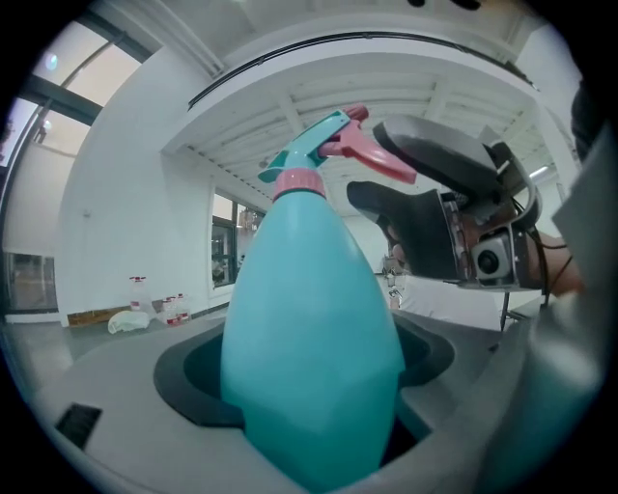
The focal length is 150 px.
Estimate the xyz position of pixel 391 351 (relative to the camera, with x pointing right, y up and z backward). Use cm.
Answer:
(3.5, -4.6, -4.9)

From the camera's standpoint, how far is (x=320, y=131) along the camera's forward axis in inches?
6.33

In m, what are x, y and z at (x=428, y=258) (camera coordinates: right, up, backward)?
(0.093, -0.010, -0.097)

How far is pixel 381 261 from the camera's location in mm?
4183

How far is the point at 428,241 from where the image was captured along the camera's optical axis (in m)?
0.10

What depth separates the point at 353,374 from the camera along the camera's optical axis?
4.3 centimetres

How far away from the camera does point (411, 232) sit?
106 millimetres

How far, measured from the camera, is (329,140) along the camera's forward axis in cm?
15.8

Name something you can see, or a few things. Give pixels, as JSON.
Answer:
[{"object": "teal spray bottle", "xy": [315, 357]}]

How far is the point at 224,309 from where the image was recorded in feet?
8.07

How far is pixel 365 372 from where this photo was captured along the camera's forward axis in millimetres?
43
